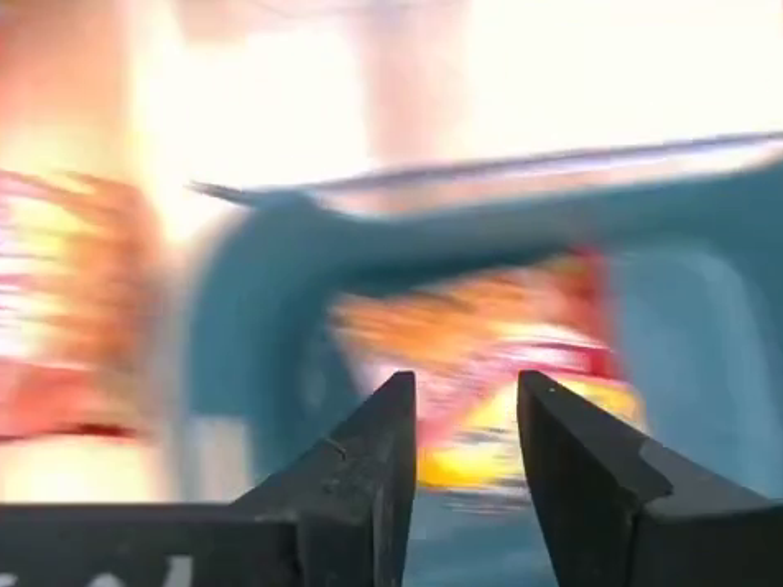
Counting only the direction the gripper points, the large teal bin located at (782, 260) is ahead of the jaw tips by 15.0 cm.
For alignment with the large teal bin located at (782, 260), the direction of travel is right.
